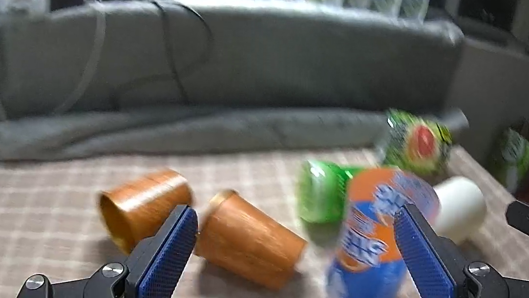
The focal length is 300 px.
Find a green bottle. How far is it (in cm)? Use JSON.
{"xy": [322, 185], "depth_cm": 29.6}
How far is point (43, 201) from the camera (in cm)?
26.2
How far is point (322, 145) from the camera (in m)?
0.456
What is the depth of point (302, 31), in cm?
41.3
